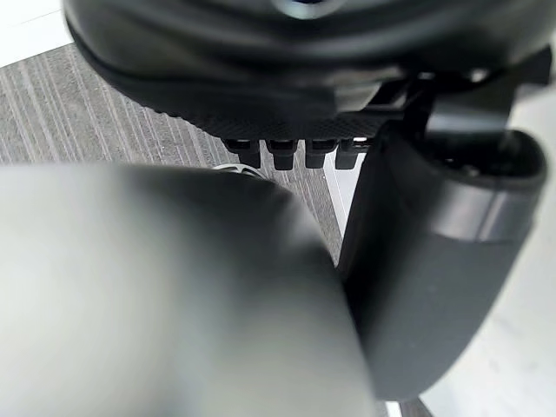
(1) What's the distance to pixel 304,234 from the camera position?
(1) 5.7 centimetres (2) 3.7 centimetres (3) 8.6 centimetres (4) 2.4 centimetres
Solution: (3)
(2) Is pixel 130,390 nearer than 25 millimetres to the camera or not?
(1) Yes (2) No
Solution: (2)
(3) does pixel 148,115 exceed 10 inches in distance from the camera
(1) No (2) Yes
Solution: (2)
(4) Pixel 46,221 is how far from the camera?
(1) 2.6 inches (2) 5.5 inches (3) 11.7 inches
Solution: (1)
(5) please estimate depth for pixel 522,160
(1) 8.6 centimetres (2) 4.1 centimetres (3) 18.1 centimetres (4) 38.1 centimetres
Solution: (2)
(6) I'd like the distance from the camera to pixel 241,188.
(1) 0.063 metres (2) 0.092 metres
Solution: (2)
